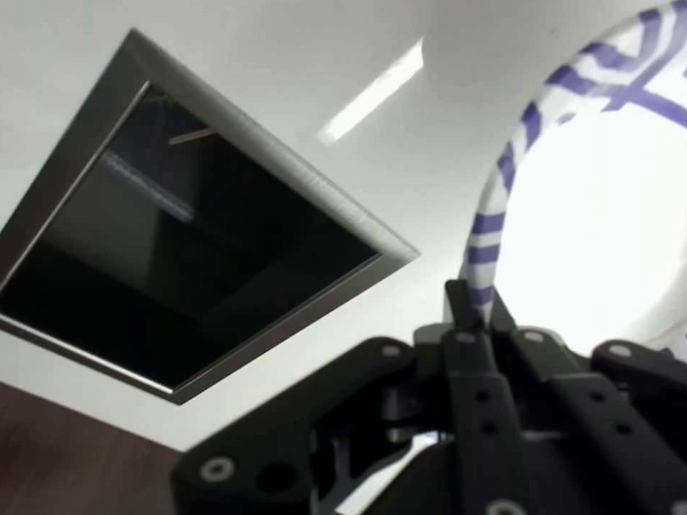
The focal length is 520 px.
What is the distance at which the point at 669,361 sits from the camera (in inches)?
4.43

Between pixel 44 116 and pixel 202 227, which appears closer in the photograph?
pixel 44 116

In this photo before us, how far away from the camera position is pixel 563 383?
3.88 inches

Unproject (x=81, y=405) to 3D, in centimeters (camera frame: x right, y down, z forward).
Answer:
(-24.3, 13.8, 50.2)

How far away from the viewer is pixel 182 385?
1.498 feet

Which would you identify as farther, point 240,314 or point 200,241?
point 240,314

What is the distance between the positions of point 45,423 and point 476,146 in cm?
45.2

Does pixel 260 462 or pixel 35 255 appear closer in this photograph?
pixel 260 462

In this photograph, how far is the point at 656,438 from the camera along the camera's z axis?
0.082 meters

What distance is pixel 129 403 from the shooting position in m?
0.491

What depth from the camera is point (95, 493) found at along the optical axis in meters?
0.492

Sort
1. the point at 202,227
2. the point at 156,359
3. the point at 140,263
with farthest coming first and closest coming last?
the point at 156,359, the point at 140,263, the point at 202,227

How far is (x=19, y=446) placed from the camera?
0.463 m

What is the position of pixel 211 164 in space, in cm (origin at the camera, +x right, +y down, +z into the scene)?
(-7.0, -4.9, 28.2)

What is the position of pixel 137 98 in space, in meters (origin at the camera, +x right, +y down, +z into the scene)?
(-0.098, -0.076, 0.257)

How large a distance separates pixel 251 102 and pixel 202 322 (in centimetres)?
19.4

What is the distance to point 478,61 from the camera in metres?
0.227

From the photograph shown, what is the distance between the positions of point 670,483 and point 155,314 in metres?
0.369

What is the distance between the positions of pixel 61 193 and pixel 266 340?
0.166 m

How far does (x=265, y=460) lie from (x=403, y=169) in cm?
20.7

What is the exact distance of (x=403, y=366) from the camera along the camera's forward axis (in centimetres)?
11.5

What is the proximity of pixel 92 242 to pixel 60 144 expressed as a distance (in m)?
0.075

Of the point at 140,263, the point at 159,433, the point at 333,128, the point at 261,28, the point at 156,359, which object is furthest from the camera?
the point at 159,433
